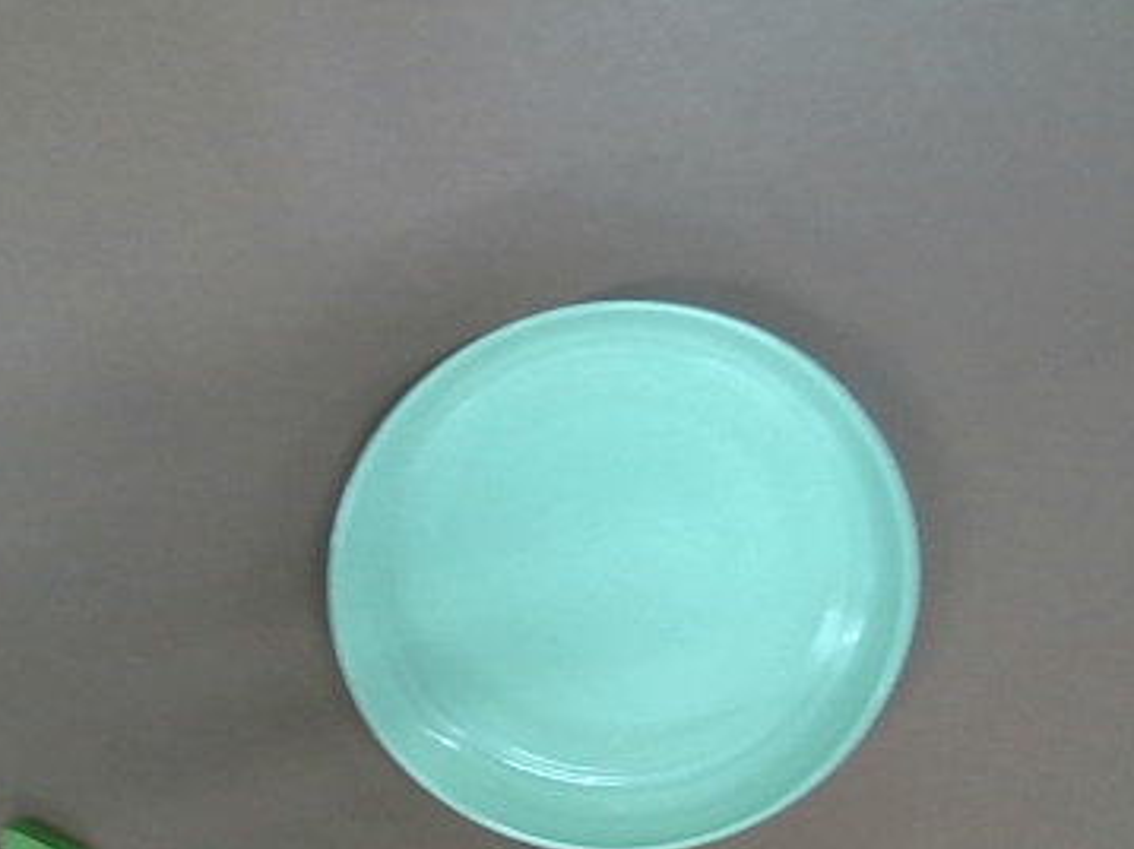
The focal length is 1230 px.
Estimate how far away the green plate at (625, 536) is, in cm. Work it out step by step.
True size ≈ 19.8 cm
Opposite edges: (331, 578), (917, 578)
Apparent size = 917 − 331 = 586 px
Depth = focal length × true size / apparent size = 1230 × 19.8 / 586 = 41.6 cm
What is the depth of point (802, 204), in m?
0.405
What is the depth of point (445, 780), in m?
0.435
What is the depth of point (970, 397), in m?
0.423
